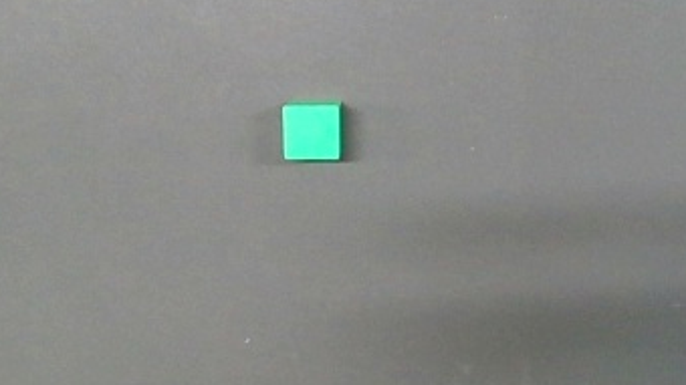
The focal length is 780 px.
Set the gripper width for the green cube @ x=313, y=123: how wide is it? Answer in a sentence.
In reality, the green cube @ x=313, y=123 is 3.8 cm wide.
